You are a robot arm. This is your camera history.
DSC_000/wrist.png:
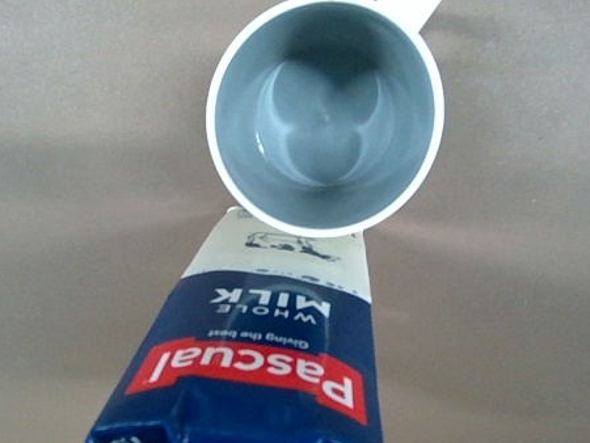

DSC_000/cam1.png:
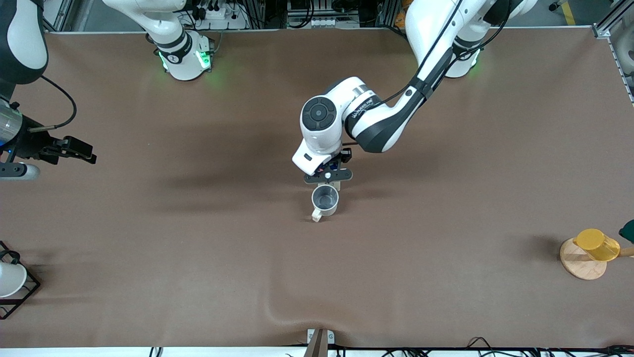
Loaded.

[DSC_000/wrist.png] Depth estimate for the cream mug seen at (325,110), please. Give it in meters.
0.27
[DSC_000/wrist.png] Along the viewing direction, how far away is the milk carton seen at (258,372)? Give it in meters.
0.12
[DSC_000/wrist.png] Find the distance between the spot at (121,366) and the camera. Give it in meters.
0.31
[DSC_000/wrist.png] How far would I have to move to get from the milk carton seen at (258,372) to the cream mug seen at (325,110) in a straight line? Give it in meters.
0.18
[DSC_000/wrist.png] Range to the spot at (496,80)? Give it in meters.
0.26
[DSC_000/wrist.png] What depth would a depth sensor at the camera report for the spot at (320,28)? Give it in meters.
0.22
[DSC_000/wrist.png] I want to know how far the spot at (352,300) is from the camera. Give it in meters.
0.16
